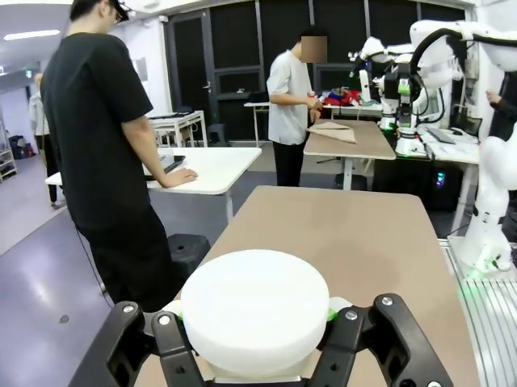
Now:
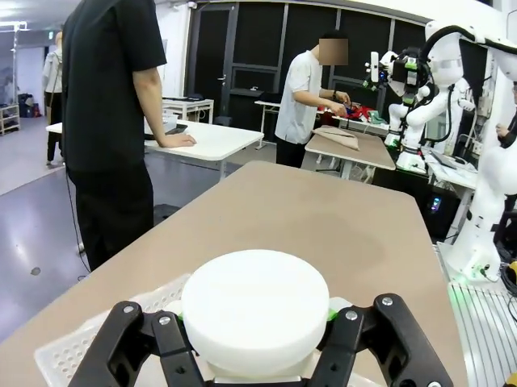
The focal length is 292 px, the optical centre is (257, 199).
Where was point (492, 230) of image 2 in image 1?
[499, 222]
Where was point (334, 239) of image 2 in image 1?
[349, 270]
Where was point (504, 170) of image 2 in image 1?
[505, 167]
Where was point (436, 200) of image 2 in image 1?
[440, 175]
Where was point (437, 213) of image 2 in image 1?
[443, 187]
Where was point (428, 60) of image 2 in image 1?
[418, 69]
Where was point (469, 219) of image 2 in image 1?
[476, 215]
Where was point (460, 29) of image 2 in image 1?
[448, 31]
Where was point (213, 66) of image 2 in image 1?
[196, 75]
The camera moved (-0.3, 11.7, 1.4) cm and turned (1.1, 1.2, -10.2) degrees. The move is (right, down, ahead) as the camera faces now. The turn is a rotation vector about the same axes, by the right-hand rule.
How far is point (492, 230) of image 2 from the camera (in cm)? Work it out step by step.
Same point in image 1: (499, 222)
Lens distortion: too large to triangulate
Estimated depth ~ 64.7 cm
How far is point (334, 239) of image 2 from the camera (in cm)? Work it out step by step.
Same point in image 1: (349, 270)
Lens distortion: too large to triangulate
Estimated depth ~ 59.8 cm
